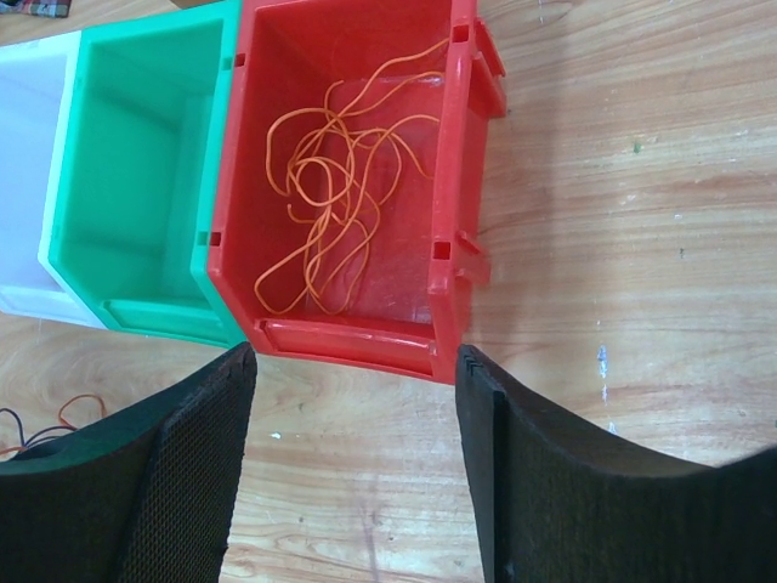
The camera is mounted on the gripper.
The approach depth from the fingertips to the red plastic bin near [316, 43] is about 19.6 centimeters.
For the fingers to line up with the red plastic bin near [316, 43], the hand should shift 2.7 centimeters to the left.
